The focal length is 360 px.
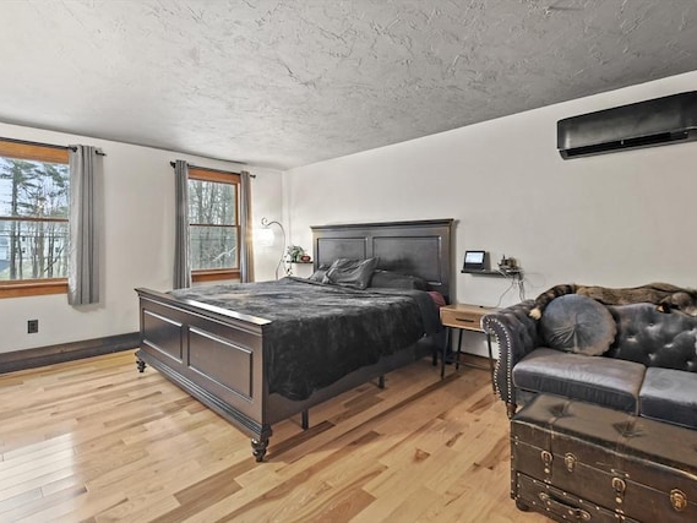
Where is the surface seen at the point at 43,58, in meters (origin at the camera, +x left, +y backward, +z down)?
(2.01, -2.35, -1.34)

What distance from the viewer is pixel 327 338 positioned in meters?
2.42

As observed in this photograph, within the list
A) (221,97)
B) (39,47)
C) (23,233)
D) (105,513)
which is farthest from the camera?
(23,233)

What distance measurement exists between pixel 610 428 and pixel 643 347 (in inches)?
52.0

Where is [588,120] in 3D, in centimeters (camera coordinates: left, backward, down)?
(-195, -291, -114)

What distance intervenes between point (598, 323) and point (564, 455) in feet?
4.48

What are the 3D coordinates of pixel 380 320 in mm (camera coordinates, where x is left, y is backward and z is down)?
(-255, -2862, 471)

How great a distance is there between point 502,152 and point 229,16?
2672mm

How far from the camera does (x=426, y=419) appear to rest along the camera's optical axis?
2.54 meters

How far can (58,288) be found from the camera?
12.8ft

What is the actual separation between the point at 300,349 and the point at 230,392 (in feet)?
1.84

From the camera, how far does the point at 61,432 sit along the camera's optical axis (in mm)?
2360

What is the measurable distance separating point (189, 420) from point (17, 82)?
9.34 ft

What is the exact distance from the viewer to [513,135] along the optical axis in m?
3.42

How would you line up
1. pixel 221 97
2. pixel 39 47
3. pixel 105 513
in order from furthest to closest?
pixel 221 97 → pixel 39 47 → pixel 105 513

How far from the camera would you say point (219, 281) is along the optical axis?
522 cm

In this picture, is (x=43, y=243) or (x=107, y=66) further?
(x=43, y=243)

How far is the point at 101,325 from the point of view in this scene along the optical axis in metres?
4.16

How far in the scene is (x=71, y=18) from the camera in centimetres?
195

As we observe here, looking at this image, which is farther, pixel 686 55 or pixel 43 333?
pixel 43 333

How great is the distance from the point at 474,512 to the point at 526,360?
1.10 meters

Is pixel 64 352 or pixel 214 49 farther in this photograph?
pixel 64 352

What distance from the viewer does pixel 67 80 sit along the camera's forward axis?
2663 millimetres
